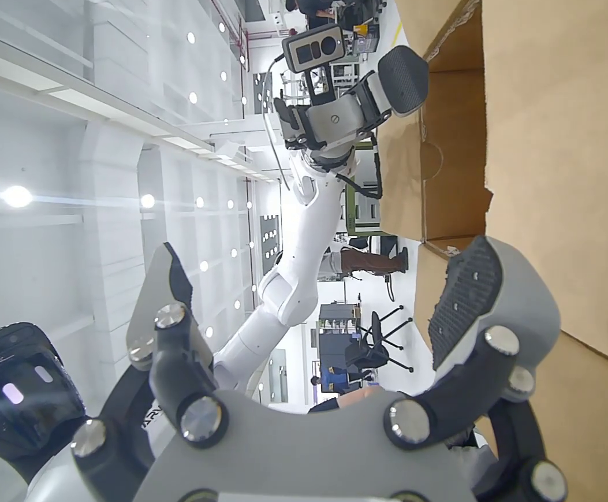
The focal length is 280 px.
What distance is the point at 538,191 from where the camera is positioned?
14.6 cm

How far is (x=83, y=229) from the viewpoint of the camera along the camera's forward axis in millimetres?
4048

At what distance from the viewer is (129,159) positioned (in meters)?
4.524

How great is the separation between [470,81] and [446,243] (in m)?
0.229

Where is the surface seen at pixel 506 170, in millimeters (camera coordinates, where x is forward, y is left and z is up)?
(170, -137, 54)

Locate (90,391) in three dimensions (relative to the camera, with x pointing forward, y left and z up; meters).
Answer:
(4.348, 3.259, -2.147)

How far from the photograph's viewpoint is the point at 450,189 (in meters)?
0.406

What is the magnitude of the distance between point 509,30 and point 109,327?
18.253 feet

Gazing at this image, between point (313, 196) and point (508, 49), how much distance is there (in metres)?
0.297

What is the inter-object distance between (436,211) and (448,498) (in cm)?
42.2

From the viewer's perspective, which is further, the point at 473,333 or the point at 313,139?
the point at 313,139

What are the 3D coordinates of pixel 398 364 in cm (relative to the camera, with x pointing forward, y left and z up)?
(313.6, -107.5, -129.4)

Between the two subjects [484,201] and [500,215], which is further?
[484,201]

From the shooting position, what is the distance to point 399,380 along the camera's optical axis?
3.251 metres

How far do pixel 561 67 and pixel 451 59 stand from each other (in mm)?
207

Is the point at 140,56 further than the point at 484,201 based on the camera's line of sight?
Yes

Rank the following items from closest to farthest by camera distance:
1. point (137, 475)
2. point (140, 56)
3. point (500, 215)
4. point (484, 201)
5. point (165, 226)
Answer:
point (137, 475)
point (500, 215)
point (484, 201)
point (140, 56)
point (165, 226)

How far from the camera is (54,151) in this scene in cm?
358.1

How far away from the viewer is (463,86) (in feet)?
1.159

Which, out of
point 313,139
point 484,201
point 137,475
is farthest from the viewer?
point 484,201

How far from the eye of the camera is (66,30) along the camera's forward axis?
3.174 meters

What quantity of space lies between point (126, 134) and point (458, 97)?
5.363m

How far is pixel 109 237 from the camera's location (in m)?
4.395
